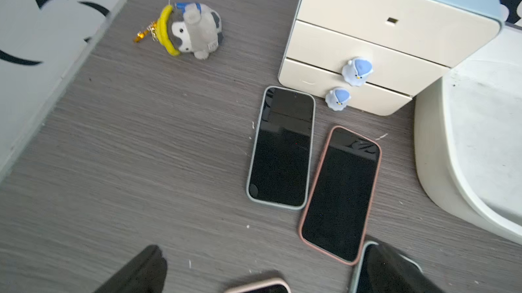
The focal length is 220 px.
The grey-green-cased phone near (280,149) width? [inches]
3.0 in.
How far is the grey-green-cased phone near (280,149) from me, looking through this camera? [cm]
28.3 cm.
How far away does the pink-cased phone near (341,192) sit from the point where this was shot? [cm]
27.5 cm.
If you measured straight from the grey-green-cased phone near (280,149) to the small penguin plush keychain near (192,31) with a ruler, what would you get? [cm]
17.9 cm.
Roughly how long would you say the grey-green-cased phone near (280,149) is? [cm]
15.1 cm.
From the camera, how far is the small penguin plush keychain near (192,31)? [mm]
275 mm.
